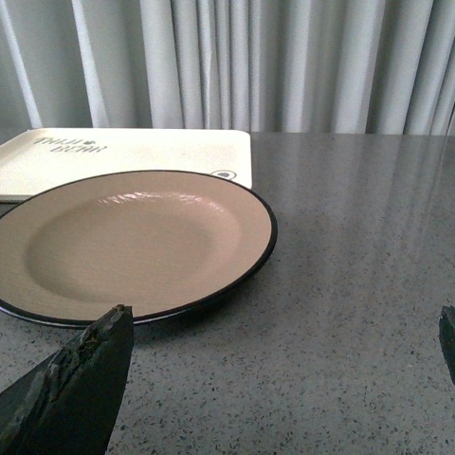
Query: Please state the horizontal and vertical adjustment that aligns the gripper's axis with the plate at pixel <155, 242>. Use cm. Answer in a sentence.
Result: The alignment correction needed for the plate at pixel <155, 242> in gripper coordinates is 9.1 centimetres to the left and 10.7 centimetres down.
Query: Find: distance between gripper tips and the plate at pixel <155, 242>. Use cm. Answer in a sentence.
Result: Measured at the fingertips, my distance to the plate at pixel <155, 242> is 25.4 centimetres.
